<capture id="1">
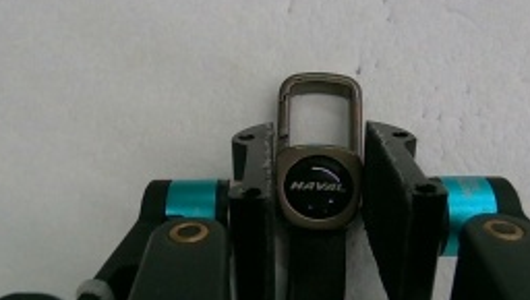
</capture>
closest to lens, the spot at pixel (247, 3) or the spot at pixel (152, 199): the spot at pixel (152, 199)
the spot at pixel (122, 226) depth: 4.3 inches
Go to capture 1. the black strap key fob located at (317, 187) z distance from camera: 3.8 inches
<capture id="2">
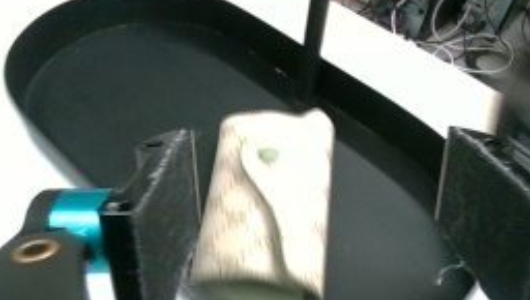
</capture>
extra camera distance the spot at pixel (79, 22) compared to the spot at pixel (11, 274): 9.7 inches
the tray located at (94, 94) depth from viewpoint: 11.1 inches
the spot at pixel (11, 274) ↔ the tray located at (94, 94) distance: 9.2 inches
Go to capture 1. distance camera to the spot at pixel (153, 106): 4.8 inches
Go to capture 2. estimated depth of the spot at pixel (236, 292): 7.2 inches
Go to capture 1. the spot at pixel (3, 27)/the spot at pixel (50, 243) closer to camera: the spot at pixel (50, 243)
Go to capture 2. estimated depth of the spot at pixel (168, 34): 12.8 inches
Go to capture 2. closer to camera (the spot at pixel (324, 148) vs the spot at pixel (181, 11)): the spot at pixel (324, 148)
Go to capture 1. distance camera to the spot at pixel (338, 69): 5.0 inches
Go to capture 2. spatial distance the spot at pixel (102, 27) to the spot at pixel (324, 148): 7.5 inches
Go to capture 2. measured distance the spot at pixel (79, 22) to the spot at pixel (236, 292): 8.7 inches
